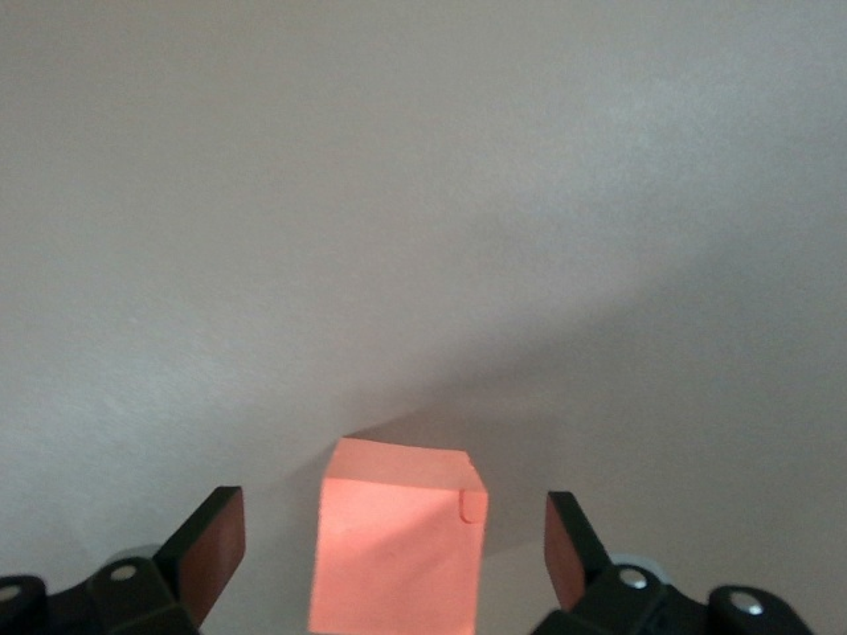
How much do I need to move up or down, in my own frame, to center the gripper on the orange block at x=401, y=532?
0.018 m down
What is the forward (approach-axis) distance from the jaw tips to the orange block at x=401, y=532?
[1] 0.046 m
[2] 0.024 m
2
